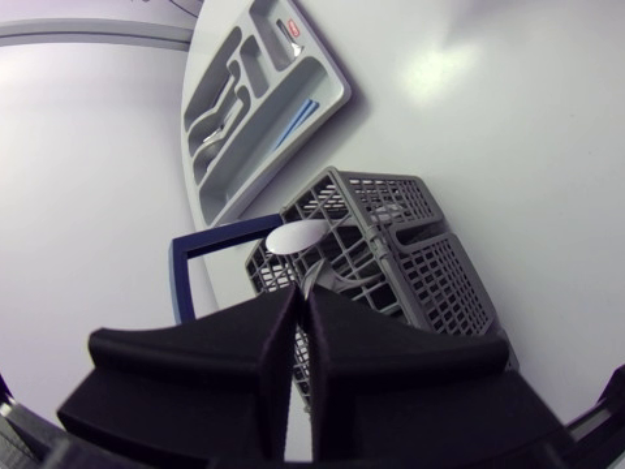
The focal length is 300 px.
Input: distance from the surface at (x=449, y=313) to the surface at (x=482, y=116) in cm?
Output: 16.1cm.
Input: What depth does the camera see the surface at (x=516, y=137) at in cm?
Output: 18.6cm.
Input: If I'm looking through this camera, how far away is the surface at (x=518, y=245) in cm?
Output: 19.8cm.
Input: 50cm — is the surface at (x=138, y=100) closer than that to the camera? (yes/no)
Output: No.
